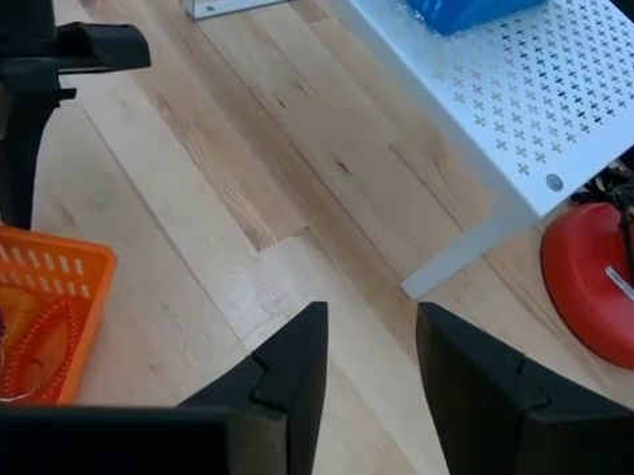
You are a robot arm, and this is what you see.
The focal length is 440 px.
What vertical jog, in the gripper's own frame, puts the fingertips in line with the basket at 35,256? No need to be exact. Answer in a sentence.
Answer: It's 26 millimetres down in the gripper's frame.
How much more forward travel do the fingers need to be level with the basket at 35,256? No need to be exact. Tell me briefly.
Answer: Approximately 105 millimetres.
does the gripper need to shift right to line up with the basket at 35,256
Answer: no
